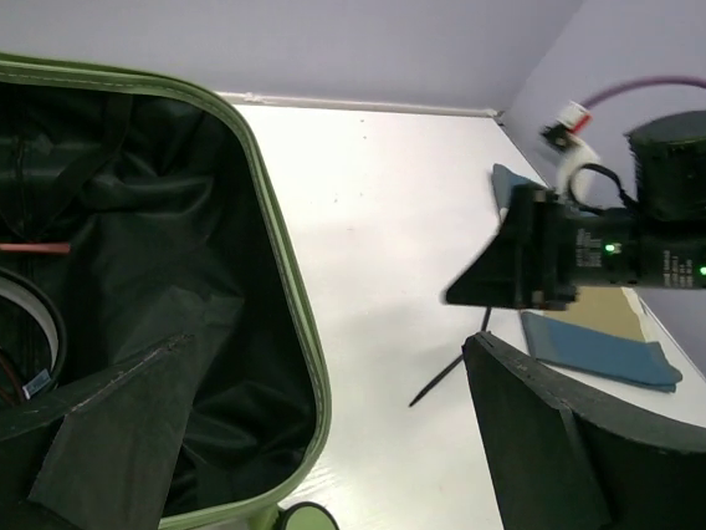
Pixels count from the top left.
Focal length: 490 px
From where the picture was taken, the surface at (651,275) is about 13.5in away.
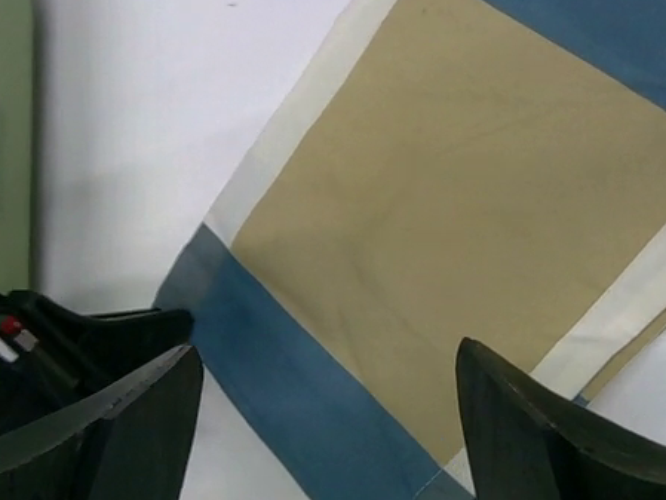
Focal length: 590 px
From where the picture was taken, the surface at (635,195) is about 10.3in away.
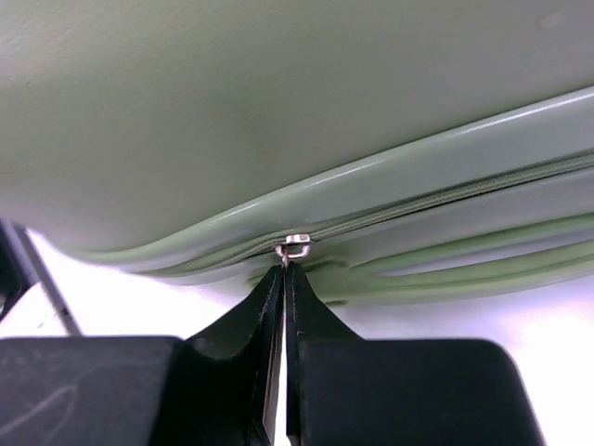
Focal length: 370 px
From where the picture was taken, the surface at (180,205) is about 4.3in away.
